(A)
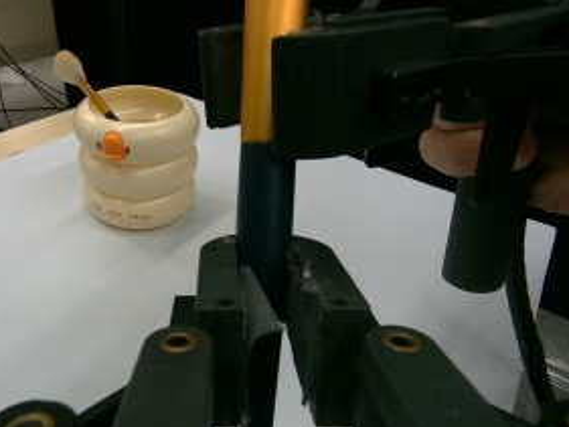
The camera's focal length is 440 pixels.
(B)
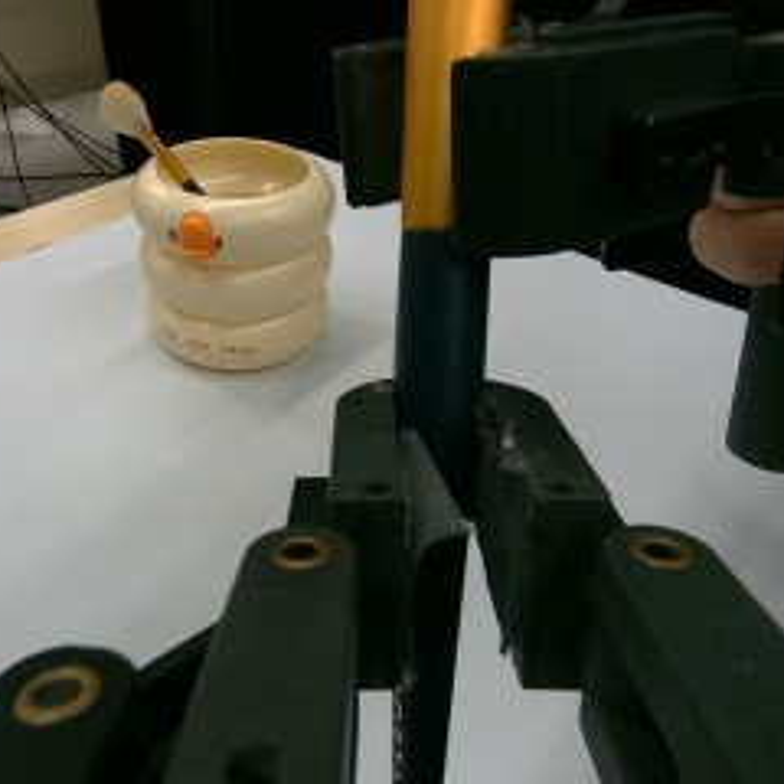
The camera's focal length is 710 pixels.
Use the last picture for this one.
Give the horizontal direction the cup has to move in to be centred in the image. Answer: right
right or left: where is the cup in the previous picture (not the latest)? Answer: left
